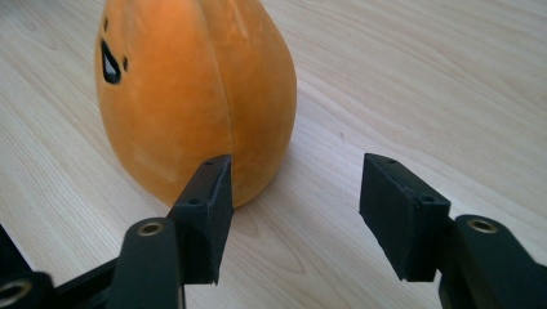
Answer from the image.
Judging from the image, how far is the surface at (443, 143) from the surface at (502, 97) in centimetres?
Just about 7.5 cm.
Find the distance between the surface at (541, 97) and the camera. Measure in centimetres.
Maybe 23.2 cm.
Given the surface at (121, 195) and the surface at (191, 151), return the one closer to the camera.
That's the surface at (191, 151).
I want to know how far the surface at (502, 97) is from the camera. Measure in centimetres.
Maybe 23.5 cm.
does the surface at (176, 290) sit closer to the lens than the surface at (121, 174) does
yes
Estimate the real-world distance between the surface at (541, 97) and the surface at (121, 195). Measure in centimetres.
About 34.9 cm apart.
